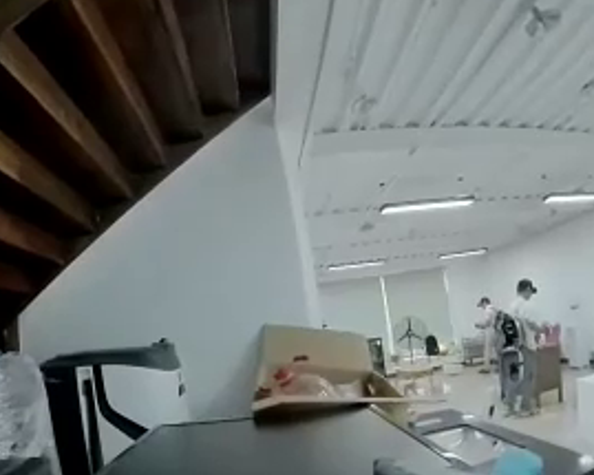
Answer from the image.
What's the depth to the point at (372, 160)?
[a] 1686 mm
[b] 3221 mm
[b] 3221 mm
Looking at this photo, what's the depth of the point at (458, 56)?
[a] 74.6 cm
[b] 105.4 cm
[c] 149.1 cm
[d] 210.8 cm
[d] 210.8 cm
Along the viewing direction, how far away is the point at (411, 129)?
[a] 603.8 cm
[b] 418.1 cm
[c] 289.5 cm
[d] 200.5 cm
[c] 289.5 cm
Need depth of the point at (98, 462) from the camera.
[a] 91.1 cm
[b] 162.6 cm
[a] 91.1 cm
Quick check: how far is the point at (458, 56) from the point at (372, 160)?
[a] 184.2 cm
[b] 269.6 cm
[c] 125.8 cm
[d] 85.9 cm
[c] 125.8 cm
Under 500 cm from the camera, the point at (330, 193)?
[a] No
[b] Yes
[b] Yes
